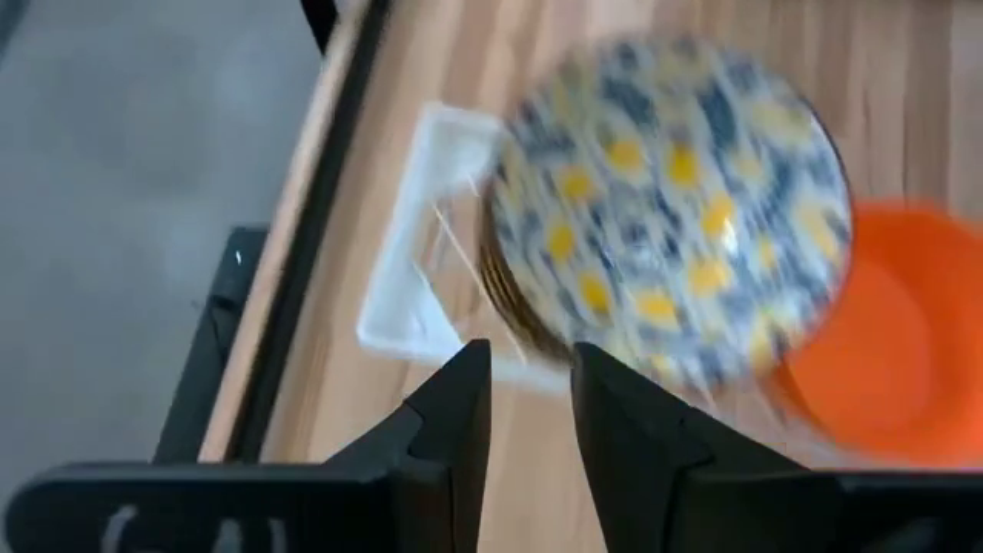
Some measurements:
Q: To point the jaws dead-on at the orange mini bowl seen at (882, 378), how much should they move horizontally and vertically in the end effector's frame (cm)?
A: 20.0 cm right, 8.6 cm down.
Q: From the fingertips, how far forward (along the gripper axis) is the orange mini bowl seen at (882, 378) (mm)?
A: 138 mm.
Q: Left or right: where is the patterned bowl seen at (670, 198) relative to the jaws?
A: Right.
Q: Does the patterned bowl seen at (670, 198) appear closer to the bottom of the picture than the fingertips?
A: No.
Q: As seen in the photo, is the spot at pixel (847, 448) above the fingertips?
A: No.
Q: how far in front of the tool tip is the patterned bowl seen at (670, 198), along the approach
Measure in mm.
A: 102 mm.
